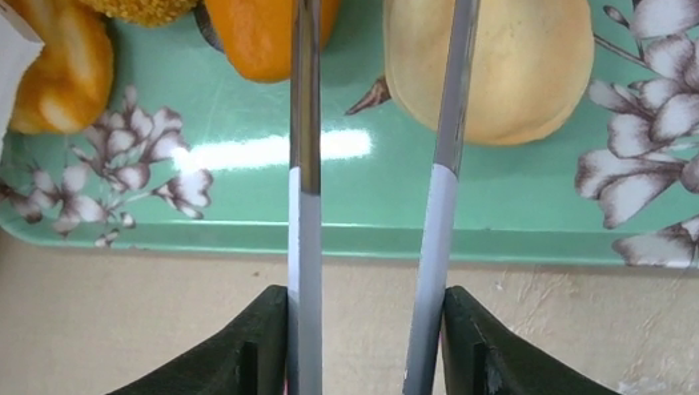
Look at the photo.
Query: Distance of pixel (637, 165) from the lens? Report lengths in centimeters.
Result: 23.4 centimeters
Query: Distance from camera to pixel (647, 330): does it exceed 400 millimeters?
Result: no
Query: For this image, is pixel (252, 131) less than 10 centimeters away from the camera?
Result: no
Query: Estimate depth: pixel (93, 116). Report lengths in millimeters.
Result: 293 millimeters
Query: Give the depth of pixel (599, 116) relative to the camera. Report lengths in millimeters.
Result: 237 millimeters
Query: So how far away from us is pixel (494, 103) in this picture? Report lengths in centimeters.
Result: 20.3 centimeters
